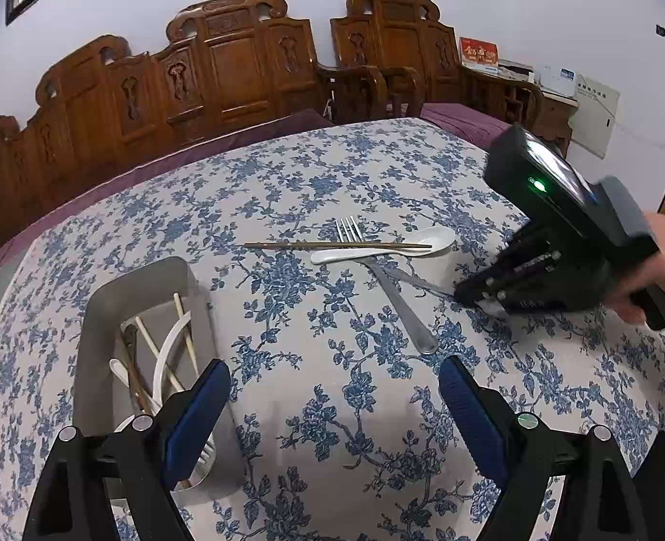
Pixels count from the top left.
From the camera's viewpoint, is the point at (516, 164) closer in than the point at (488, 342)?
Yes
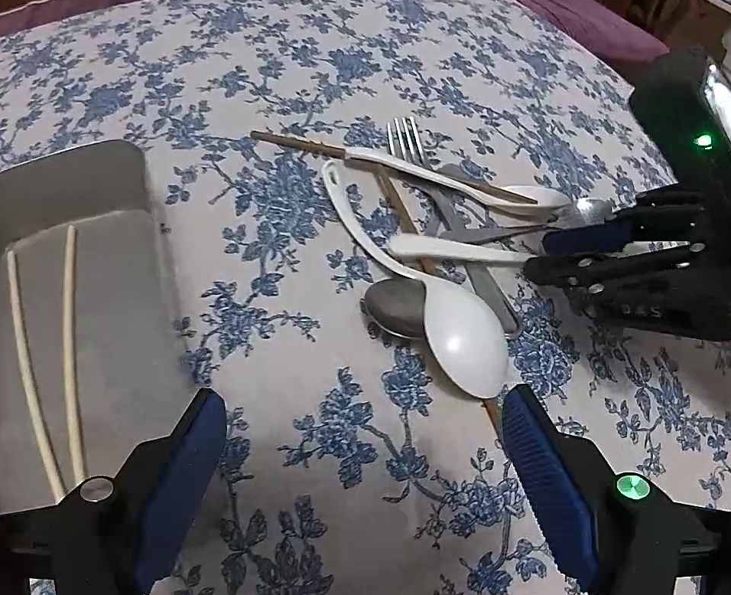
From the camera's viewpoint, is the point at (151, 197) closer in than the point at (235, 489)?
No
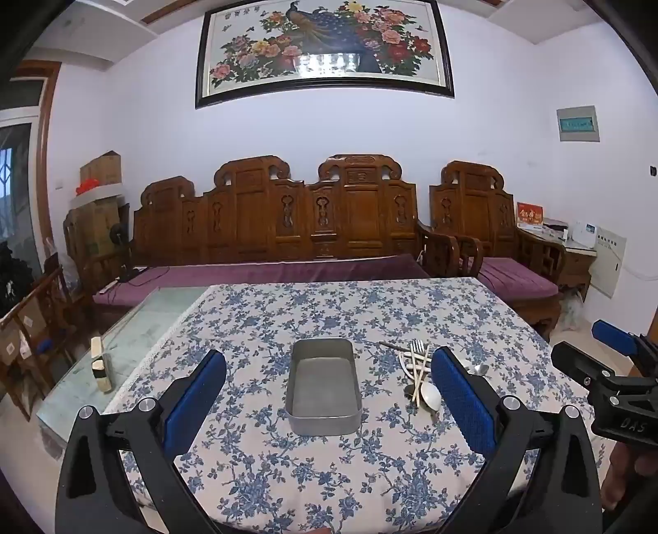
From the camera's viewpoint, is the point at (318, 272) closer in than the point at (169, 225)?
Yes
